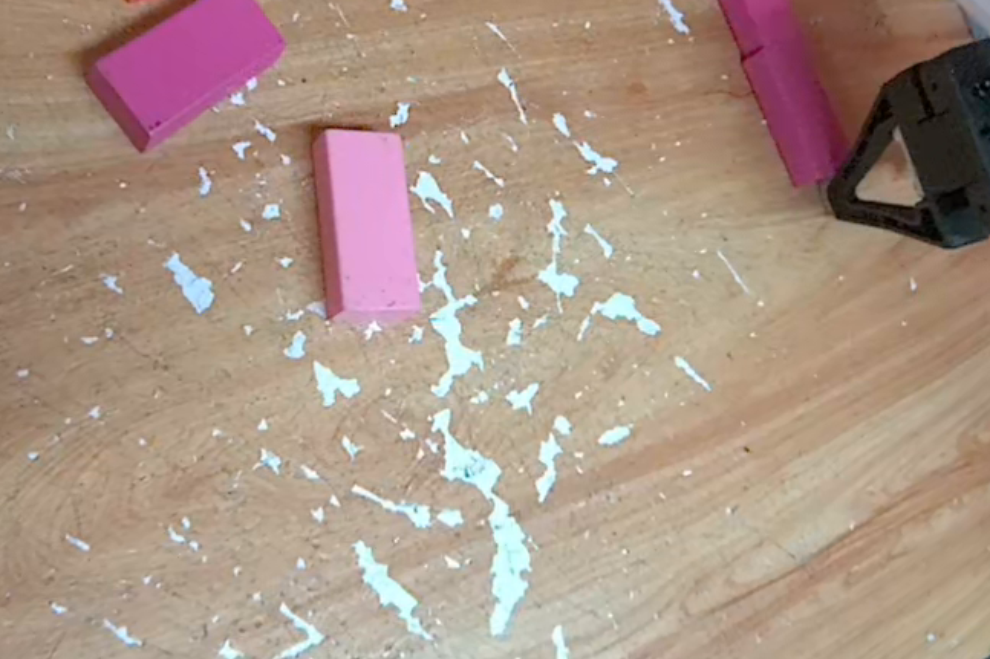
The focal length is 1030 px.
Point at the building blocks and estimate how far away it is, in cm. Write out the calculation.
Location: (188, 58)
Edge pixels: (110, 114), (260, 9)
Apparent size = sqrt((260 - 110)^2 + (114 - 9)^2) = 183 px
Real size: about 6.2 cm
Distance from the camera = focal length * real size / apparent size = 1030 * 6.2 / 183 = 34.9 cm
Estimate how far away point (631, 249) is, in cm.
41.0
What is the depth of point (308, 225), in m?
0.350
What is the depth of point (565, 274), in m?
0.392
